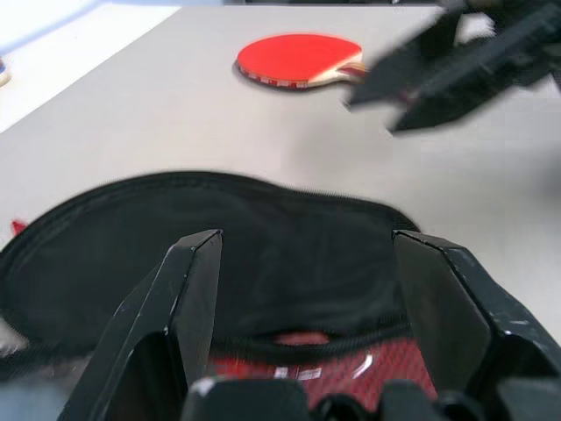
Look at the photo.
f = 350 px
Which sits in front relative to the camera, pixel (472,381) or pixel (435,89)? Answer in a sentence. In this photo, of pixel (472,381) and pixel (435,89), the one closer to the camera is pixel (472,381).
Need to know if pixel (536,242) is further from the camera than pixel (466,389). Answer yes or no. Yes.
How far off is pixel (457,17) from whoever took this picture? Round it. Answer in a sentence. From where the picture was taken, pixel (457,17) is about 7 inches away.
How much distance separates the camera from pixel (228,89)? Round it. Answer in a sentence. The estimated depth of pixel (228,89) from the camera is 16 inches.
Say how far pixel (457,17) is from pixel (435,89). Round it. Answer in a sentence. The actual distance between pixel (457,17) and pixel (435,89) is close to 3 inches.
